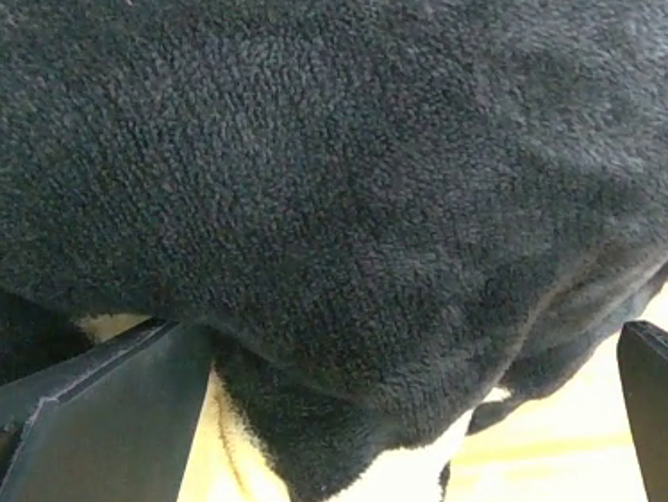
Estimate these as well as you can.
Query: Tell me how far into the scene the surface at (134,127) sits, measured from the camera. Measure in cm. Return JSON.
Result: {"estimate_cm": 10.4}
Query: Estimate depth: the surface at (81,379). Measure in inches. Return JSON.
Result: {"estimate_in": 4.1}
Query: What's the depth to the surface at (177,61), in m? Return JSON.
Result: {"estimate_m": 0.103}
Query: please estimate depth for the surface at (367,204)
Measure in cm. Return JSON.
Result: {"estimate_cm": 11.9}
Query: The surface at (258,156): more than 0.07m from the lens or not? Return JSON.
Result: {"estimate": true}
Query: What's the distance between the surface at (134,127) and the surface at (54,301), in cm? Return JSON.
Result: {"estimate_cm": 3.3}
